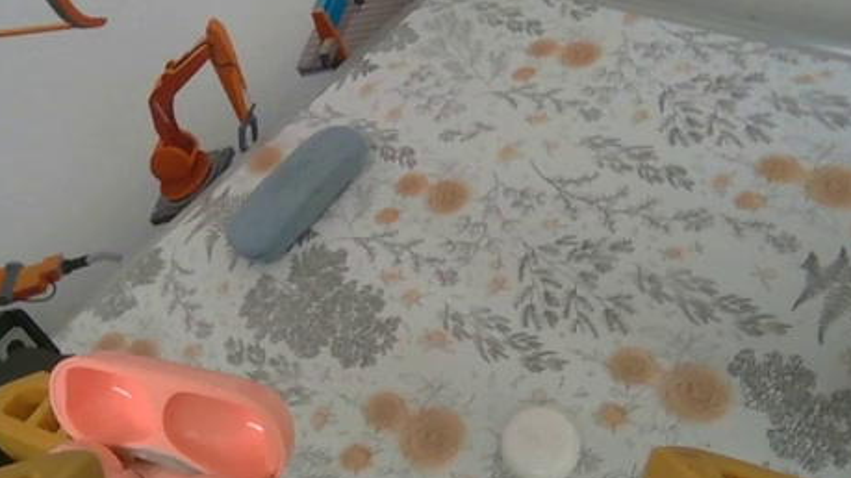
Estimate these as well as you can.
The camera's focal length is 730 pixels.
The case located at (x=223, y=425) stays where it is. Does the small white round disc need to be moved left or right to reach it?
Left.
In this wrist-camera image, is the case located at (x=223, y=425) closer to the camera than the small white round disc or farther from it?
Closer.
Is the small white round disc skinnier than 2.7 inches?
Yes.
